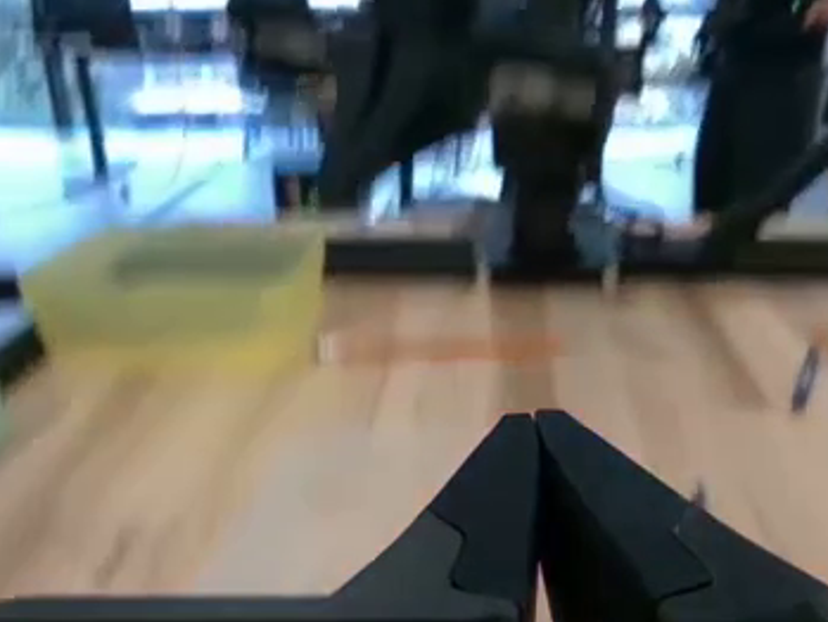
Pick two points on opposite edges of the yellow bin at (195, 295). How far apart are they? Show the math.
True size ~ 19.6 cm
Opposite edges: (27, 300), (321, 300)
Apparent size = 321 - 27 = 294 px
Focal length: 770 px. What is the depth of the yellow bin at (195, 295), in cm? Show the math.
Distance = focal length * true size / apparent size = 770 * 19.6 / 294 = 51.3 cm
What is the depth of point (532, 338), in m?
0.56
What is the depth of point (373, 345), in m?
0.55
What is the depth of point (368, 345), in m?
0.55
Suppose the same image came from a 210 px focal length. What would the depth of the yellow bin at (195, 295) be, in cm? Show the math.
Distance = focal length * true size / apparent size = 210 * 19.6 / 294 = 14.0 cm
